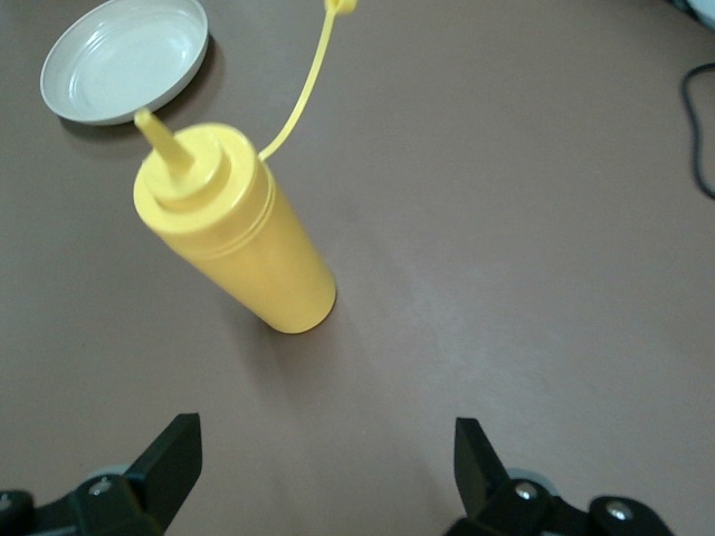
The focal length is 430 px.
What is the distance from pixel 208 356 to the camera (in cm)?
33.7

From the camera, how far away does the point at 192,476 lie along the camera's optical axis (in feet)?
0.465

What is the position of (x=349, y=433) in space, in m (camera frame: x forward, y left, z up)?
(0.296, 0.008, -0.113)

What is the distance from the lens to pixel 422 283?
12.97 inches

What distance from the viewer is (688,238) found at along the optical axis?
30.7cm

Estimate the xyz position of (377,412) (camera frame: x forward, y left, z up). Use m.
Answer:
(0.298, -0.012, -0.099)

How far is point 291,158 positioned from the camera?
401 mm

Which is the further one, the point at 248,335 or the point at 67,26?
the point at 67,26

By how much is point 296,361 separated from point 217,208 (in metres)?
0.165

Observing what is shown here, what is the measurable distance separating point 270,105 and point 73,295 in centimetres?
25.6

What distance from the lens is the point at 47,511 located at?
10.4 cm

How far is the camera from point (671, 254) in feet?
0.999

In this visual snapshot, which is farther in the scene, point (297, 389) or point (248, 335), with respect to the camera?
point (248, 335)

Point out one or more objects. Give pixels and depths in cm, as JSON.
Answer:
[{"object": "yellow squeeze bottle", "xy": [240, 235], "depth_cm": 20.3}]

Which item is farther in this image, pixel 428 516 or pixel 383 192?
pixel 383 192

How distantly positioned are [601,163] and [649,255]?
83 millimetres

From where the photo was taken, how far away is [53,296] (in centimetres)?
38.8
